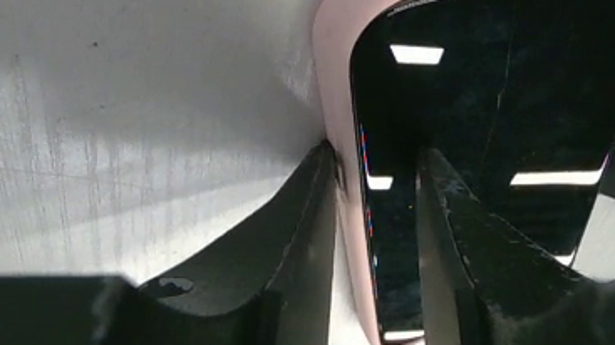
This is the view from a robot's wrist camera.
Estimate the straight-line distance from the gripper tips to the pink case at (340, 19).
44 mm.
